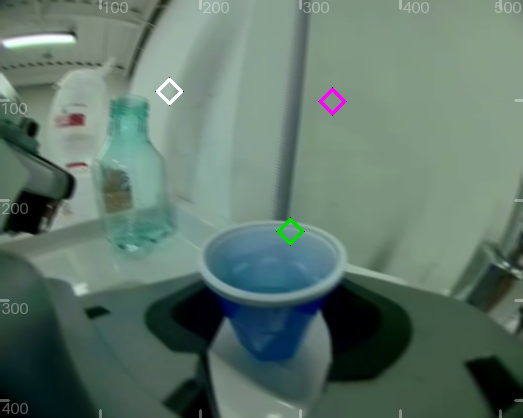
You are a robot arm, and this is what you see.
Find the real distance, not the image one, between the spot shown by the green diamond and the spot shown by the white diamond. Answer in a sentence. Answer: The segment joining the spot shown by the green diamond and the spot shown by the white diamond has a length of 51.5 cm.
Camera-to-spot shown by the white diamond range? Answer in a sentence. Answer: The depth at the spot shown by the white diamond is 32.5 cm.
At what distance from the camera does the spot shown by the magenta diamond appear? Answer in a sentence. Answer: The depth of the spot shown by the magenta diamond is 20.4 cm.
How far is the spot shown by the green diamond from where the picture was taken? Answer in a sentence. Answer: From where the picture was taken, the spot shown by the green diamond is about 9.5 cm away.
